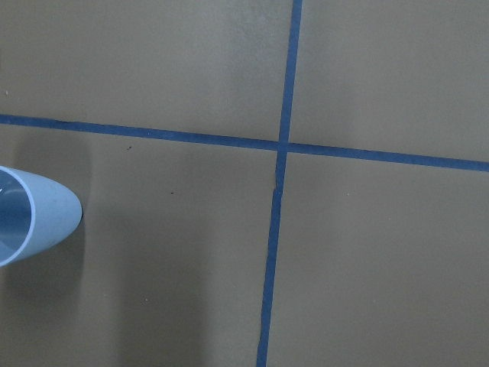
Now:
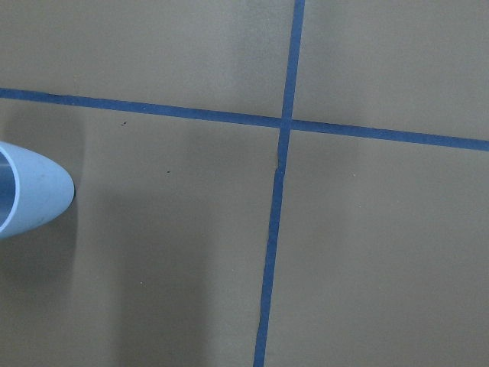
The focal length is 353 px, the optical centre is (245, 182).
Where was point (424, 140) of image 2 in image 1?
[413, 160]
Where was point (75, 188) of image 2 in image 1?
[83, 211]
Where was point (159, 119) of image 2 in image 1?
[162, 143]
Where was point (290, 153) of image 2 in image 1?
[287, 174]
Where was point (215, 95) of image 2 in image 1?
[216, 120]
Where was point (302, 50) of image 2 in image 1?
[297, 77]
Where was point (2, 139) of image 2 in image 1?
[15, 166]
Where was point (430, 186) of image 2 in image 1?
[420, 204]
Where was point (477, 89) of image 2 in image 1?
[462, 111]
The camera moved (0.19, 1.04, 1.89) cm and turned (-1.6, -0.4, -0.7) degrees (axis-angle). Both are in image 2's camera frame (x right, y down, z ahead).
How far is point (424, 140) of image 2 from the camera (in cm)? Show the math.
Match in image 1: (413, 160)
Lens distortion: small
With the camera's turn undone = (413, 160) rotated by (1.6, 0.4, 0.7) degrees = (417, 152)
Parallax in y = 152 - 140 = 12 px
Pixels from centre = 152 - 182 = -30 px
Depth = (focal length · move down - pixels from centre · move ahead) / parallax = (353 · 1.04 - (-30) · 1.89) / 12 = (367.12 - (-56.7)) / 12 = 423.82 / 12 = 35.3 cm
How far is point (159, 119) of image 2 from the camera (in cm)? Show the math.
Match in image 1: (162, 143)
Lens distortion: small
With the camera's turn undone = (162, 143) rotated by (1.6, 0.4, 0.7) degrees = (165, 132)
Parallax in y = 132 - 119 = 13 px
Pixels from centre = 132 - 182 = -50 px
Depth = (focal length · move down - pixels from centre · move ahead) / parallax = (353 · 1.04 - (-50) · 1.89) / 13 = (367.12 - (-94.5)) / 13 = 461.62 / 13 = 35.5 cm
